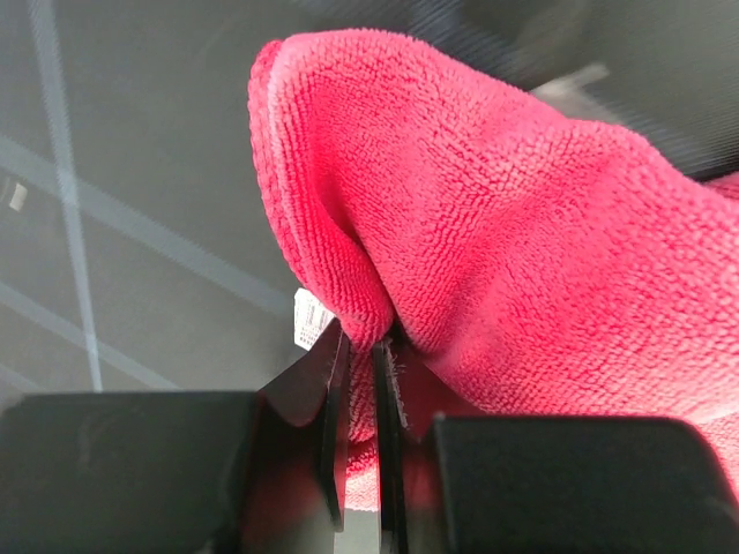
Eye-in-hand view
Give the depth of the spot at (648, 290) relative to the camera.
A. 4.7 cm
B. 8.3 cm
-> B
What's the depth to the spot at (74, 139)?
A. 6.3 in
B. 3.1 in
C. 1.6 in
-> A
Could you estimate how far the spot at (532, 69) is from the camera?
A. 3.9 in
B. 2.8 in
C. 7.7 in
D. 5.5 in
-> A
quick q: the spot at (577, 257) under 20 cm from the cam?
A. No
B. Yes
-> B
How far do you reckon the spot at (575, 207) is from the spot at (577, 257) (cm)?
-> 1.0 cm.
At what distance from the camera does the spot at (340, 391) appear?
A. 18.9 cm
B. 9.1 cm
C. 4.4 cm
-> B
